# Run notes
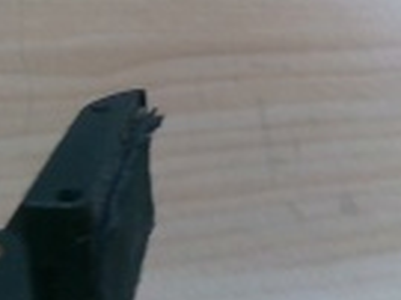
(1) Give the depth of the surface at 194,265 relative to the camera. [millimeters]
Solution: 176 millimeters.
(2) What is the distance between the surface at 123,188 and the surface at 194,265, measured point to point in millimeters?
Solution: 97 millimeters.
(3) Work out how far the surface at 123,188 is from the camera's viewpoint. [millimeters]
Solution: 82 millimeters.
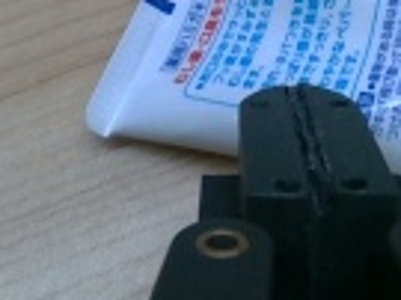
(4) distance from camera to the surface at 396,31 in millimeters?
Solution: 125 millimeters.
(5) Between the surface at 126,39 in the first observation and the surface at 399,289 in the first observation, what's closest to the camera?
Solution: The surface at 399,289 in the first observation.
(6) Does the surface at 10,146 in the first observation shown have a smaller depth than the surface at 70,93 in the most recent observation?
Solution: No.
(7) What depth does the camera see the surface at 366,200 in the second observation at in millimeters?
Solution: 77 millimeters.
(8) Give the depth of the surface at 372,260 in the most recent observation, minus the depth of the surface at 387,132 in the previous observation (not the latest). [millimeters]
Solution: -128 millimeters.
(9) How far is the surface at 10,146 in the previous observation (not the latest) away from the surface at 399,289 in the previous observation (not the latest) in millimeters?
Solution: 117 millimeters.
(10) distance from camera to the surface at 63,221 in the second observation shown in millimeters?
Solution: 129 millimeters.
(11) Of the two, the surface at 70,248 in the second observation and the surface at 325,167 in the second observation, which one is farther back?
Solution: The surface at 70,248 in the second observation.
